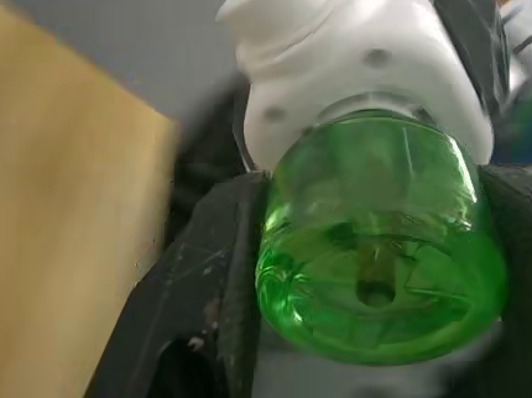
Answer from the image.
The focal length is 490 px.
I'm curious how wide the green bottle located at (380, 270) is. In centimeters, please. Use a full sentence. The real width of the green bottle located at (380, 270) is roughly 3.7 centimeters.
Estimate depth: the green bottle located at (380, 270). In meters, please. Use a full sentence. From the lens, the green bottle located at (380, 270) is about 0.078 meters away.
